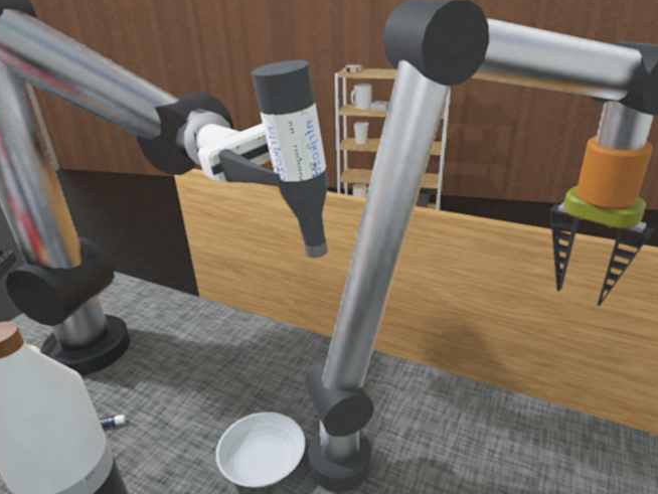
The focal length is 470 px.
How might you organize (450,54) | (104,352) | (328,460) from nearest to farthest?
1. (450,54)
2. (328,460)
3. (104,352)

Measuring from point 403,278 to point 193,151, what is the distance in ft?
1.85

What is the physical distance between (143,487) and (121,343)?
287mm

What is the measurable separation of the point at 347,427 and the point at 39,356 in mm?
320

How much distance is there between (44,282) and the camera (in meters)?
0.70

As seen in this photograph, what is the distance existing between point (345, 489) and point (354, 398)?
0.15 m

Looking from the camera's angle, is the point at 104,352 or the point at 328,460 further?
the point at 104,352

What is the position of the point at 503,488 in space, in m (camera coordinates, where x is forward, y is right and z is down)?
(0.579, 0.222, 0.307)

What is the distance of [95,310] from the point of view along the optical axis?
794mm

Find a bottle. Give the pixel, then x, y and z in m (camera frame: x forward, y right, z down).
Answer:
(52,453), at (0.416, -0.243, 0.182)

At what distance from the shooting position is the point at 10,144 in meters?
0.64

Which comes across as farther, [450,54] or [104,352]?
[104,352]

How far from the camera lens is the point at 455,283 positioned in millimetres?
1010

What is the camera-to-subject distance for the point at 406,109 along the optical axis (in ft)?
1.33

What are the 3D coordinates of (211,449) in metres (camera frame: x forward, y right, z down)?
(0.651, -0.163, 0.282)

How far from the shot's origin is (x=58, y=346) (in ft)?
2.65

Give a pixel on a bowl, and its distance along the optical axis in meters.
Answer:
(260,450), 0.641 meters

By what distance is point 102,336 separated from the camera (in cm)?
81.5

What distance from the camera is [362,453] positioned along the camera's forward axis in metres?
0.59
